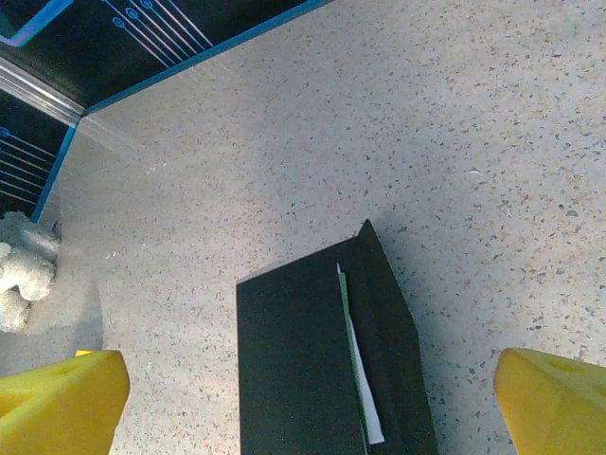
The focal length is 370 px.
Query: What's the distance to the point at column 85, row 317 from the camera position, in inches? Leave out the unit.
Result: 18.4
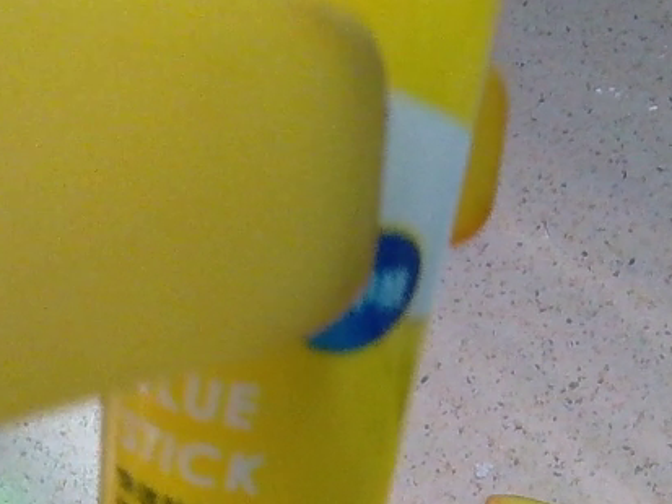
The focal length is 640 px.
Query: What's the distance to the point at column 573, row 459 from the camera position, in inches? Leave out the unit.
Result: 13.4
